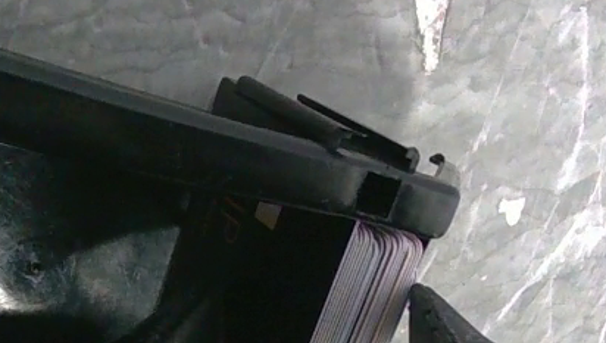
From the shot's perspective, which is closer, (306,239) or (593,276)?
(306,239)

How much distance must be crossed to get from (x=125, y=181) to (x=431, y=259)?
0.351 ft

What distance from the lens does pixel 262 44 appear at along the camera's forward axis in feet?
0.557

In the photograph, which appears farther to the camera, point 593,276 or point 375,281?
point 593,276

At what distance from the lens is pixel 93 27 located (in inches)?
6.00

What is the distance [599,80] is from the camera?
0.728 ft

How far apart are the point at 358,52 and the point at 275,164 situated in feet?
0.313

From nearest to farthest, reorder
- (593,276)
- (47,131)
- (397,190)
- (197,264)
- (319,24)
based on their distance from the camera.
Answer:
(47,131), (397,190), (197,264), (319,24), (593,276)

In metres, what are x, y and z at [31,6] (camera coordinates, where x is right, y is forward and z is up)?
(-0.059, 0.146, 0.036)

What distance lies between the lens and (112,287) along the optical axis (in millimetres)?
171

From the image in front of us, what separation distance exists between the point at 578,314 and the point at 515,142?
9.4cm

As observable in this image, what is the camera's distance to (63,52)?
0.152m

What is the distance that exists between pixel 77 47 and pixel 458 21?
0.352 ft

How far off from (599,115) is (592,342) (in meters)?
0.107

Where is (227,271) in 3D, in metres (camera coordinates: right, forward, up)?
(-0.017, 0.140, -0.022)

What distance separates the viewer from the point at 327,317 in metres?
0.121

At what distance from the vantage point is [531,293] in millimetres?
243

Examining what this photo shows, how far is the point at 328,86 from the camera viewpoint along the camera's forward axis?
181mm

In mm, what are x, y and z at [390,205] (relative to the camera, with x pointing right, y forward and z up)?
(15, 107, -6)

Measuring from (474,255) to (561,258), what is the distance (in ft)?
0.147

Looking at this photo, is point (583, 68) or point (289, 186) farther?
point (583, 68)

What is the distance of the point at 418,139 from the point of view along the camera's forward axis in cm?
19.9

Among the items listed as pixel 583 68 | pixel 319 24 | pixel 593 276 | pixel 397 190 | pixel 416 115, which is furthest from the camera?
pixel 593 276
